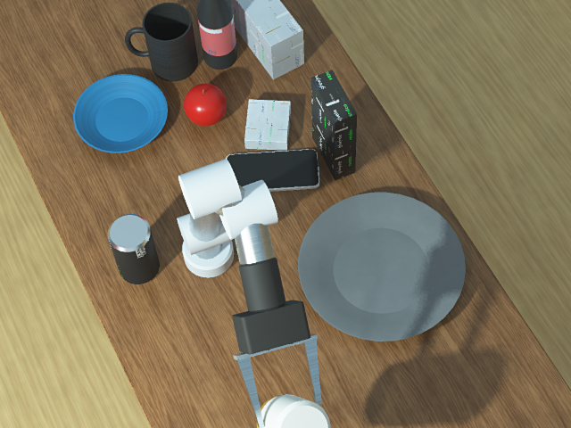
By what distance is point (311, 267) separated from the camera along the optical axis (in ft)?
6.51

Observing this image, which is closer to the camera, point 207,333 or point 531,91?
point 207,333

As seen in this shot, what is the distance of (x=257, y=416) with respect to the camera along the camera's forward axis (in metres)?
1.67

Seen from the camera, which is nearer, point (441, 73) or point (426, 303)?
point (426, 303)

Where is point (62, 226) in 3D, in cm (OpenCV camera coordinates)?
(-36.8, 2.0, 205.5)

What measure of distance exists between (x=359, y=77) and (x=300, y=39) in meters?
0.13

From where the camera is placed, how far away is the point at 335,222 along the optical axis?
2024 millimetres

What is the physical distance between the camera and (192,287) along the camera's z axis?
199.2cm

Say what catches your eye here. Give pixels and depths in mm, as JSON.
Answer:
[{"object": "plate", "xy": [120, 113], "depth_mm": 2154}]

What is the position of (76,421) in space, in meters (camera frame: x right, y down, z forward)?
(-0.442, 0.438, 2.636)

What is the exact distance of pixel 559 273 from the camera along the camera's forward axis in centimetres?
276.7

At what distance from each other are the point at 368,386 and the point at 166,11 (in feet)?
2.41

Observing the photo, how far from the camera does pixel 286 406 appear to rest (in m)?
1.65

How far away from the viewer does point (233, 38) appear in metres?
2.15

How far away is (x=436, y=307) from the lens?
1944mm

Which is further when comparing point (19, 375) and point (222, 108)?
point (19, 375)

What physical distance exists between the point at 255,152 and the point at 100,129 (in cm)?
27.3

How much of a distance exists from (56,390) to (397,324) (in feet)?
3.32
